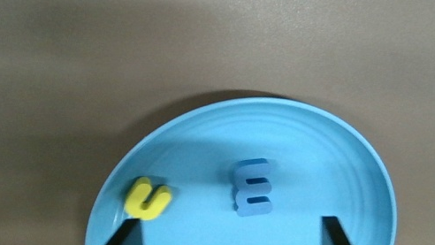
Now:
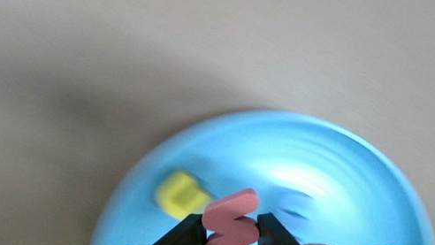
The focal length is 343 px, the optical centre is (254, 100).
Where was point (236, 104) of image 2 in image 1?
[167, 101]
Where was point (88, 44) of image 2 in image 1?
out of view
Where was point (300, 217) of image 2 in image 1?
[262, 180]
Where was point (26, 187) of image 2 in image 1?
[4, 238]
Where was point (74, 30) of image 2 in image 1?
out of view
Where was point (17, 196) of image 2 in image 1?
out of view
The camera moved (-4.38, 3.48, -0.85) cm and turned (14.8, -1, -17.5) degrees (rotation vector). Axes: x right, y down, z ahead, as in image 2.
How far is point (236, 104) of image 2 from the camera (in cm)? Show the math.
Match in image 1: (167, 101)
Lens distortion: small
Without the rotation = (167, 101) rotated by (-14.8, 1, 17.5) degrees = (161, 164)
Parallax in x = 161 - 236 = -75 px
Pixels from centre = 161 - 254 = -93 px
Depth = (focal length * move right - pixels from centre * move ahead) / parallax = (343 * (-4.38) - (-93) * (-0.85)) / (-75) = (-1502.34 - 79.05) / (-75) = -1581.39 / (-75) = 21.1 cm
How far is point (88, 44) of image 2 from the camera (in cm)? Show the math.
Match in image 1: out of view, so can't triangulate
Estimated depth ~ 20.0 cm
